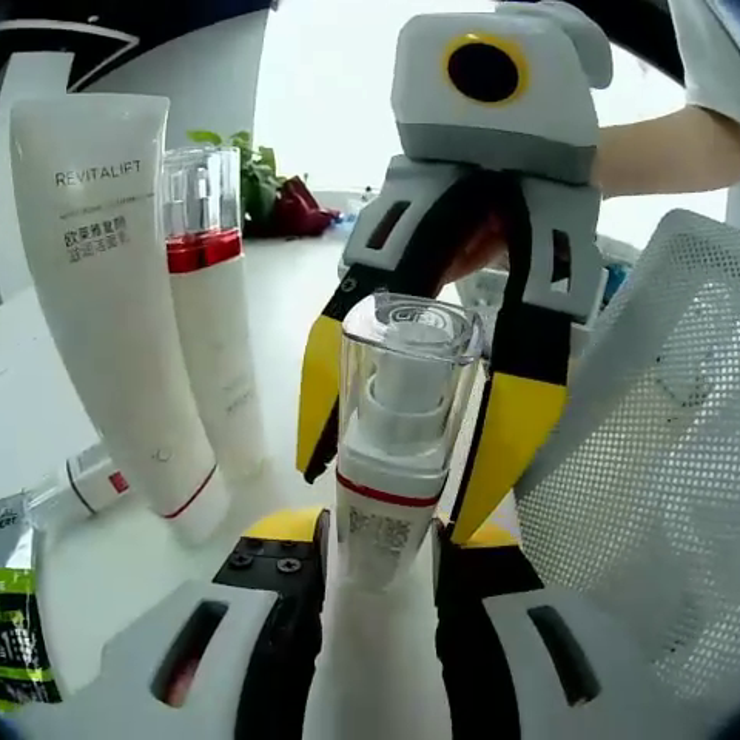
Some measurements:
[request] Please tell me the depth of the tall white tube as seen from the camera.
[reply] 73mm.
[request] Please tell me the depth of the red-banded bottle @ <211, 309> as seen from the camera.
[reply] 117mm.
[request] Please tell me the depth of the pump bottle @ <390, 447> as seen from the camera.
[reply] 69mm.
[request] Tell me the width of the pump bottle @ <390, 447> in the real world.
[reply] 26mm.
